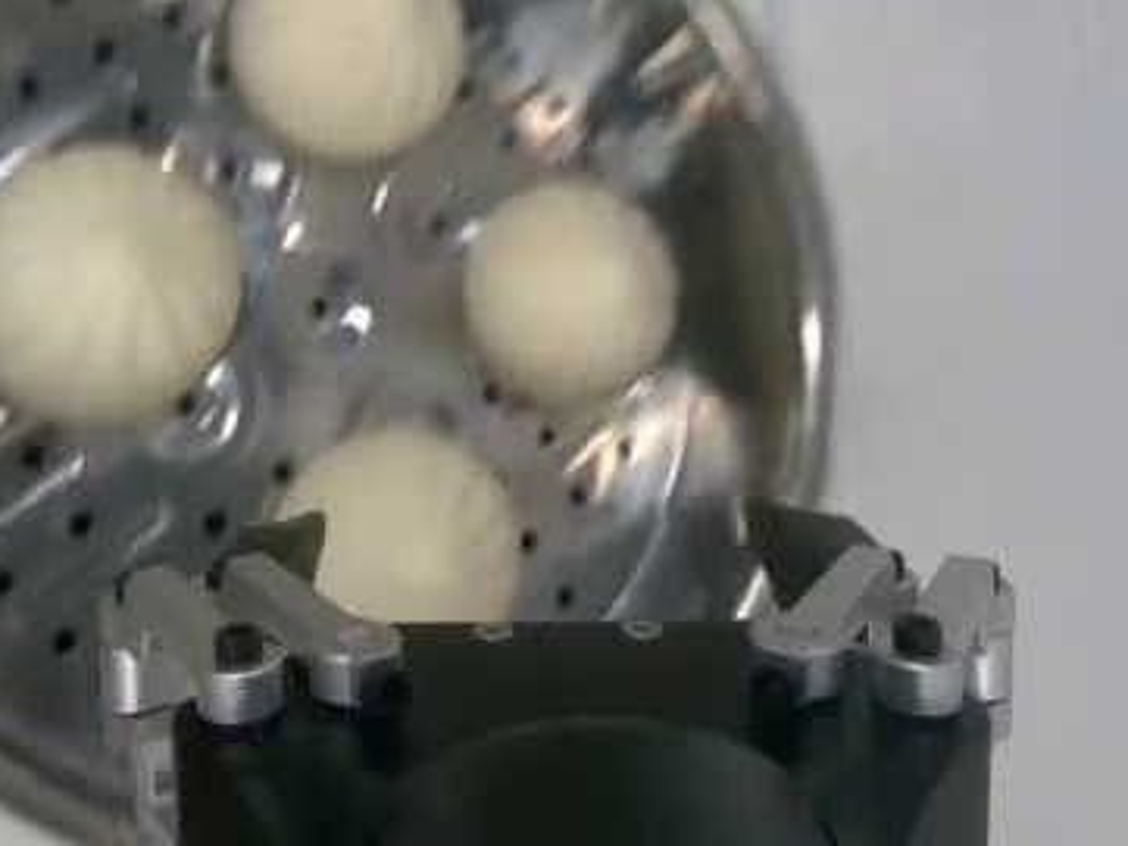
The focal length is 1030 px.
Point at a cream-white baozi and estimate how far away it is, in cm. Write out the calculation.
Location: (95, 273)
Edge pixels: (4, 395), (184, 179)
Span in pixels = sqrt((184 - 4)**2 + (395 - 179)**2) = 281 px
Real span ~ 7.3 cm
Distance = focal length * real span / span in pixels = 1030 * 7.3 / 281 = 26.8 cm
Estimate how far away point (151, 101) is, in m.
0.323
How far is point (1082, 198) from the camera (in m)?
0.465
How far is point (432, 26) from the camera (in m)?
0.324
